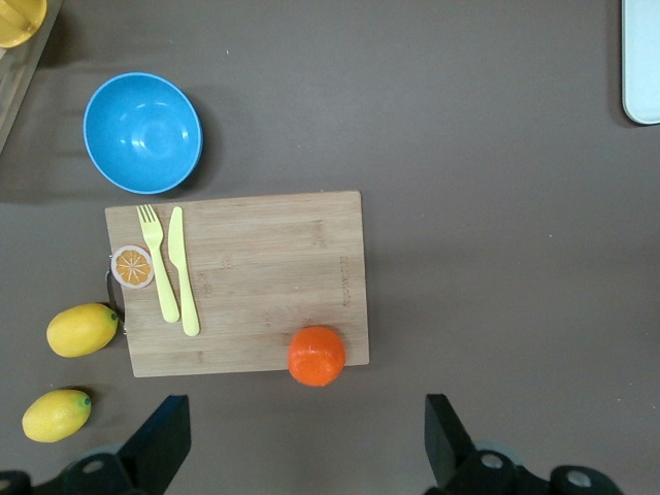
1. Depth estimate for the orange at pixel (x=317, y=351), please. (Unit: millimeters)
485 mm
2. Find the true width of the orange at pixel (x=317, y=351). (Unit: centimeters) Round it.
7 cm
